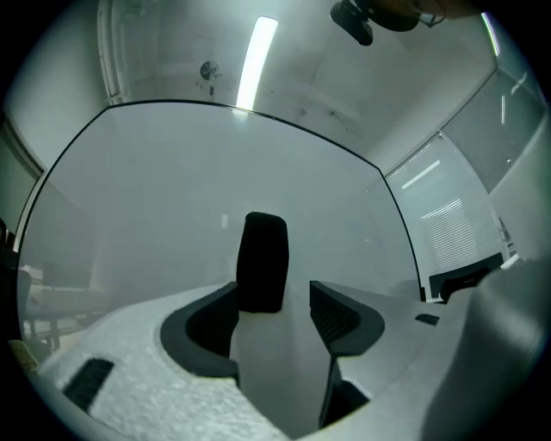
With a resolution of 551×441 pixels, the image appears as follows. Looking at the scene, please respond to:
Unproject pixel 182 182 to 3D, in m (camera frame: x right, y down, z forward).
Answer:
(-0.136, -0.055, 0.162)

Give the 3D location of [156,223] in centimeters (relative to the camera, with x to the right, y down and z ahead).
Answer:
(-14.9, 0.5, 12.8)

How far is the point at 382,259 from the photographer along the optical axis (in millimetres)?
254

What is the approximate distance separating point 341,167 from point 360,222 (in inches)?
7.15

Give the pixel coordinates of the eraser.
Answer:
(263, 259)

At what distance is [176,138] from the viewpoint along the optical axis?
18.8 cm

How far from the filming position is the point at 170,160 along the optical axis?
0.17 metres

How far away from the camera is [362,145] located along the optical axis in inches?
68.98

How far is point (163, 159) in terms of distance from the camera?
0.16 metres

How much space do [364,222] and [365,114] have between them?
2.57 meters

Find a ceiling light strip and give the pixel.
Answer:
(256,52)

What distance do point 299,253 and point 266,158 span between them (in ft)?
0.62

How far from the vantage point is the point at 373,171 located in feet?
1.55

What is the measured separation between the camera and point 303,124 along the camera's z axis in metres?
1.92

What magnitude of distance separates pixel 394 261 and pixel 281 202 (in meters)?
0.36

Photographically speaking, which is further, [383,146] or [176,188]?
[383,146]

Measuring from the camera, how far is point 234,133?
0.24m

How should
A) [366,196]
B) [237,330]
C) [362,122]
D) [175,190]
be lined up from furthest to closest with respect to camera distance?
[362,122] → [366,196] → [175,190] → [237,330]

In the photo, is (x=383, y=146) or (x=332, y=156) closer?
(x=332, y=156)
